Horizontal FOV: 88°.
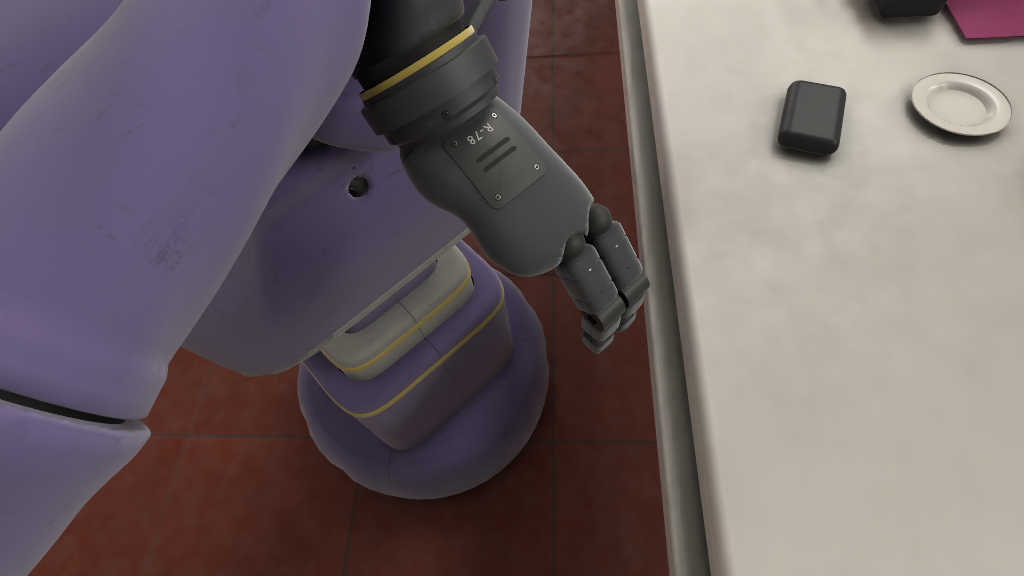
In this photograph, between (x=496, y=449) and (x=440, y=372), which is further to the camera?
(x=496, y=449)

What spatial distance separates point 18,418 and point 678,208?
61.1cm

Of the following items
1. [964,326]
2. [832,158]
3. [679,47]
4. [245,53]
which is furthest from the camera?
[679,47]

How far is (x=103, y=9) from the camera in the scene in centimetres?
25.5

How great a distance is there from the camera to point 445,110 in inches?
8.73

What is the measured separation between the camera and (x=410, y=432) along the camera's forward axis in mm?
997

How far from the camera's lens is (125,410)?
5.84 inches

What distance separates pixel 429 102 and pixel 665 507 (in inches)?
18.54

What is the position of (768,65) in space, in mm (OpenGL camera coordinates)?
(353, 307, -738)

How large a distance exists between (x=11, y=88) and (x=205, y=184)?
17.3 cm

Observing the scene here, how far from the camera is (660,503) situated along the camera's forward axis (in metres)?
1.16

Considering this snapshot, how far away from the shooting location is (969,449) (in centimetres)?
48.0

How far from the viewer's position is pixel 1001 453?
47.6cm

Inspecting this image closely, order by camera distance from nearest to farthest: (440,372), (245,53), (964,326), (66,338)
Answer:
(66,338) < (245,53) < (964,326) < (440,372)

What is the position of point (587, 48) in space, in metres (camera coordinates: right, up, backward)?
(0.268, 0.851, -1.903)

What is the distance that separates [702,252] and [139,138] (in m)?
0.56

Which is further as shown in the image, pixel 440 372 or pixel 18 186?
pixel 440 372

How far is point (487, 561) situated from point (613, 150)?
1.19 m

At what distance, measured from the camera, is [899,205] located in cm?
61.0

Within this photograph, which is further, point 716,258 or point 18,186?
point 716,258

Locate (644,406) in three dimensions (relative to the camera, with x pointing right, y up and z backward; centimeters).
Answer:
(31.3, -28.0, -126.4)

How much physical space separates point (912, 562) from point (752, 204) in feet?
1.24

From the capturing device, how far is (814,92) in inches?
26.42
